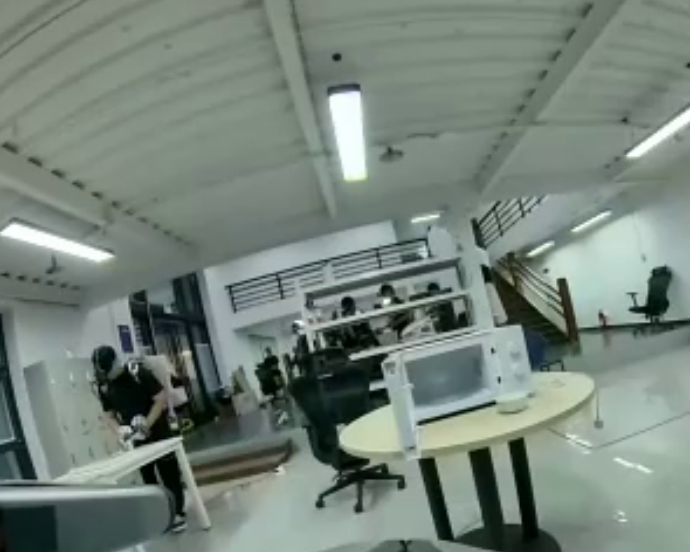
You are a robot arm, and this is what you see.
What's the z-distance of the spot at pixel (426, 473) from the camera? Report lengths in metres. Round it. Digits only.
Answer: 1.38
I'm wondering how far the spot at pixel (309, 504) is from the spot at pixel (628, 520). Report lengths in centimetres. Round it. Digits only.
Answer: 227
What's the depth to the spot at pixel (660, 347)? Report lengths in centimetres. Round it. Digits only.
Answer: 409
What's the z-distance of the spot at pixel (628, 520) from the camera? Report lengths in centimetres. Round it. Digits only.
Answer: 107
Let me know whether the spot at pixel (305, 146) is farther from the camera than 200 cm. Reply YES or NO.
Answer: YES
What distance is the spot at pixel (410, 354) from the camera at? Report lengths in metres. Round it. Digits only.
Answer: 1.18
